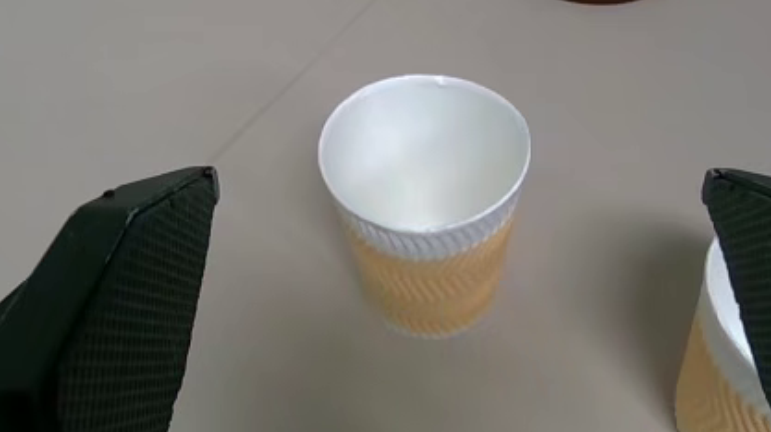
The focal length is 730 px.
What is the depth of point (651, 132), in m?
0.344
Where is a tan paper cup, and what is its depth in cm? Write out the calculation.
Position in the image: (424, 156)
Edge pixels: (383, 317), (442, 78)
Apparent size = sqrt((442 - 383)^2 + (317 - 78)^2) = 246 px
Physical size: about 9.2 cm
Distance from the camera = focal length * physical size / apparent size = 730 * 9.2 / 246 = 27.3 cm
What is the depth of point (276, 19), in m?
0.432
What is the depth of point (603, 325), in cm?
28.1
